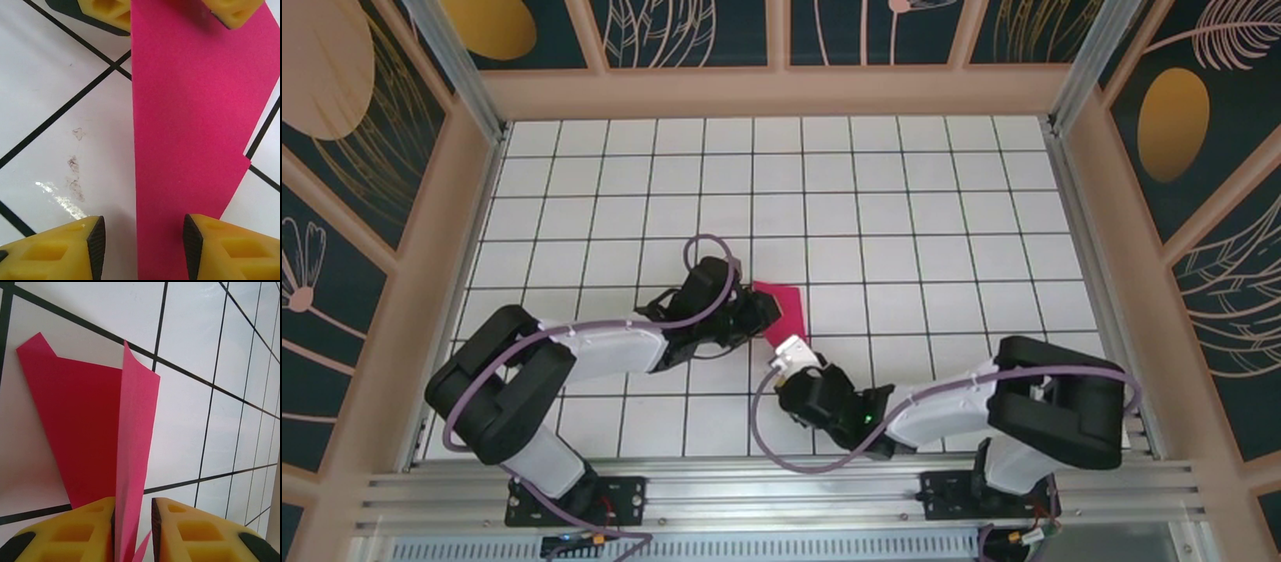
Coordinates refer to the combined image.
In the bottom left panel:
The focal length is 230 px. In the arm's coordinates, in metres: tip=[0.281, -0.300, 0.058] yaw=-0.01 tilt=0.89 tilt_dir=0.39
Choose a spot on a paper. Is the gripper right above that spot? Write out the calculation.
Paper: pixel (79, 422)
Spot straight below the gripper: (72, 478)
Gap right in the image ≈ 0.006 m
Gap up in the image ≈ 0.030 m
Image right, in the arm's axes = (cos(yaw), sin(yaw)) = (cos(-0.01), sin(-0.01)) = (1.000, -0.010)
Image up, in the arm's axes = (-sin(yaw), cos(yaw)) = (0.010, 1.000)
Move = gap right × image right + gap up × image up = 0.006 × (1.000, -0.010) + 0.030 × (0.010, 1.000) = (0.006, 0.030) m
Goal = tip + move = (0.281, -0.300) + (0.006, 0.030) = (0.287, -0.270) m
Distance to move = √(0.006² + 0.030²) = 0.031 m
Lined up (within 0.02 m)? 0.031 ≥ 0.02, so no
